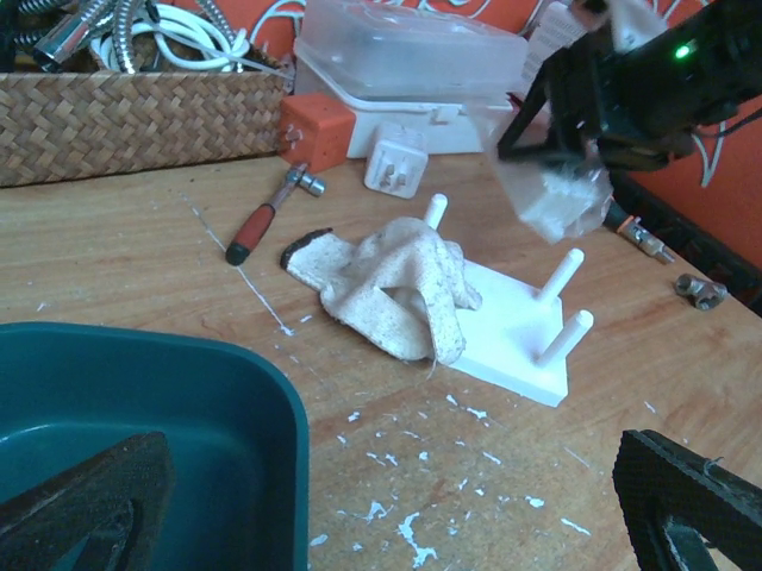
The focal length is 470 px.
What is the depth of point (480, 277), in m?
0.414
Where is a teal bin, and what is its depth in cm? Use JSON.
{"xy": [83, 387], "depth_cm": 22.4}
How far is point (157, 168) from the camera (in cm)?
41.6
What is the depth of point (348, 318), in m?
0.320
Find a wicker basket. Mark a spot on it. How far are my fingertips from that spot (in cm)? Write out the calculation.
Where the fingertips would meet: at (392, 454), depth ≈ 9.5 cm
Wicker basket: at (69, 125), depth ≈ 33.7 cm
Ahead = object depth - fingertip depth = 33.7 - 9.5 = 24.2 cm
Right of the fingertips ≈ -23.6 cm
Down from the fingertips ≈ -15.5 cm
Total distance = √(ahead² + right² + down²) = √(24.2² + (-23.6)² + (-15.5)²) = 37.2 cm
